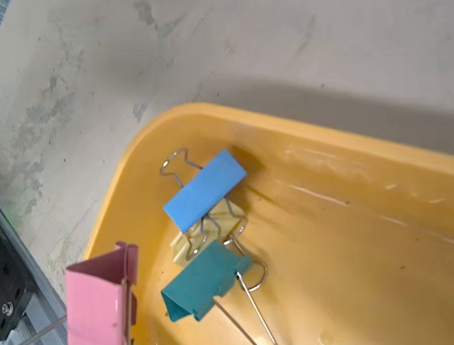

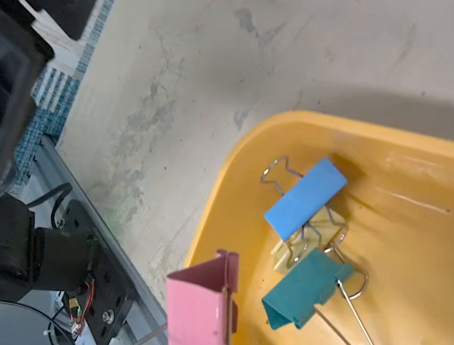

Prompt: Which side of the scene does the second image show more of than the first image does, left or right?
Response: left

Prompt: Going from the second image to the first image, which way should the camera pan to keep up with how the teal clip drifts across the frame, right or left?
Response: left

